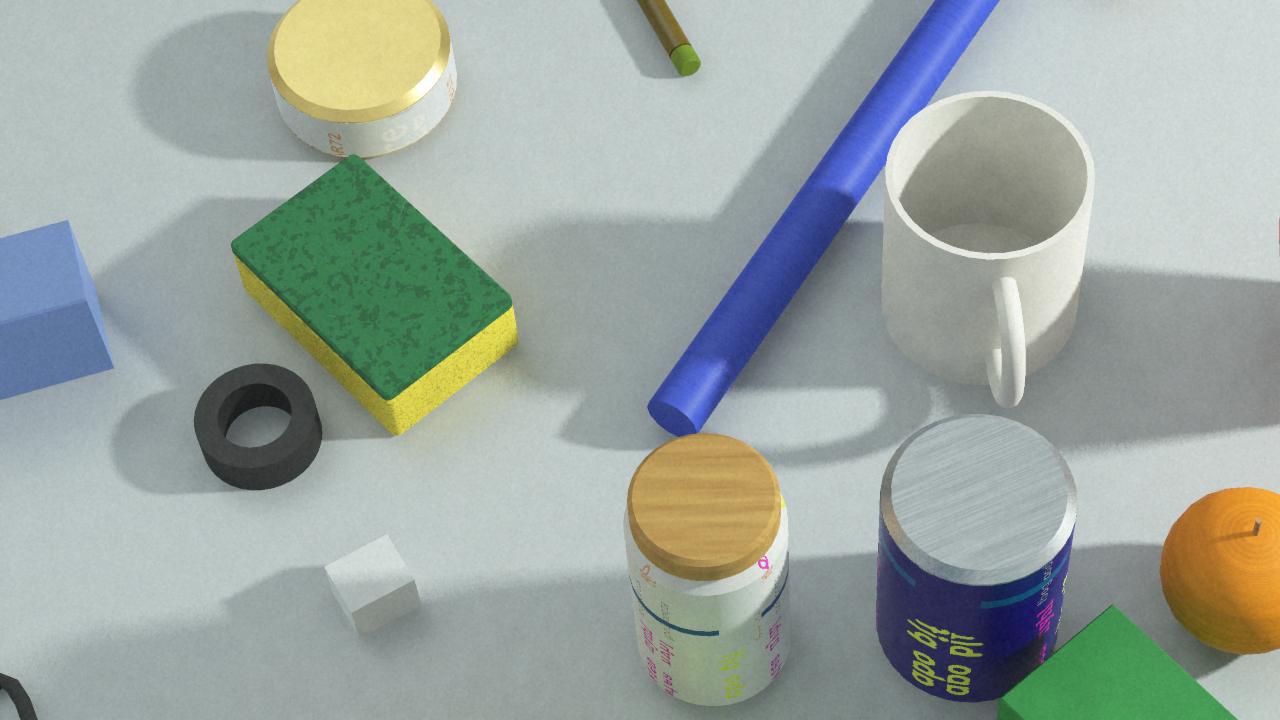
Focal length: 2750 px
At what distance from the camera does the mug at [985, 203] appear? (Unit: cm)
The camera is separated from the mug at [985, 203] by 121 cm.
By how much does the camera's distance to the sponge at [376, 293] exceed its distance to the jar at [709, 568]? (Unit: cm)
The front-to-back separation from the jar at [709, 568] back to the sponge at [376, 293] is 17 cm.
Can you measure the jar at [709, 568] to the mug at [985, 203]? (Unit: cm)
The direct distance between the jar at [709, 568] and the mug at [985, 203] works out to 28 cm.
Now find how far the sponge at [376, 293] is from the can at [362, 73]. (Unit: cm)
The actual distance between the can at [362, 73] and the sponge at [376, 293] is close to 12 cm.
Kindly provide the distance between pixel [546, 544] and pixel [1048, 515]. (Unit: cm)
Measured in 3D, the distance from pixel [546, 544] to pixel [1048, 515] is 23 cm.
